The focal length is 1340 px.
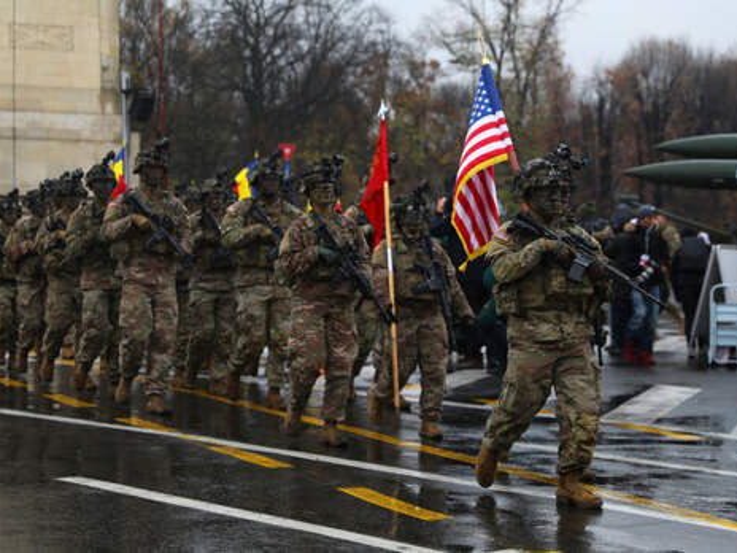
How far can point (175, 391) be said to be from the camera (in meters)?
13.6

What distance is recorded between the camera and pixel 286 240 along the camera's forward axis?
1049cm

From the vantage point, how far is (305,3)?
57.8 m

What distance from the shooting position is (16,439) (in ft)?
33.4

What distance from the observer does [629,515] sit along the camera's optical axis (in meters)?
7.72

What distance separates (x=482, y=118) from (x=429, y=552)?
5506 mm

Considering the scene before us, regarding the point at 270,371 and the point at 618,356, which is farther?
the point at 618,356

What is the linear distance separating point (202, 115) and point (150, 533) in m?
53.8

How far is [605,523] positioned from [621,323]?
1137cm

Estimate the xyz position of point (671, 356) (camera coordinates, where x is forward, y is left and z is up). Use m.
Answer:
(18.99, -4.26, -1.13)

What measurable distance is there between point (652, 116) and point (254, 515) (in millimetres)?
62052

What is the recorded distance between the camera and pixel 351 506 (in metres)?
7.85

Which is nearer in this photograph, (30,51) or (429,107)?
(30,51)

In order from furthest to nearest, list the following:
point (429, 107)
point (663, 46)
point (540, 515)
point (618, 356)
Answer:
point (663, 46)
point (429, 107)
point (618, 356)
point (540, 515)

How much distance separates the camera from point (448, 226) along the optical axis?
15196 mm

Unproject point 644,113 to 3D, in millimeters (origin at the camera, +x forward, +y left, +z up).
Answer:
(67075, -13695, 8094)

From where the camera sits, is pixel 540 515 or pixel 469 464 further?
pixel 469 464

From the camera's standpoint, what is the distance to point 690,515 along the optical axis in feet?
25.5

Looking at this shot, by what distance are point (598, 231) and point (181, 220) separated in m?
8.88

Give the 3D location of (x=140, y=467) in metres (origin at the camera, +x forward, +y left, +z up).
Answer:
(9.01, 1.53, -1.29)

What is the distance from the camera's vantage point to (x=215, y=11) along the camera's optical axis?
2262 inches

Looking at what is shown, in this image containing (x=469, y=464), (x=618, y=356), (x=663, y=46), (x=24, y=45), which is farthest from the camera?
(x=663, y=46)

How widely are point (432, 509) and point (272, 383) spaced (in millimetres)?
5011
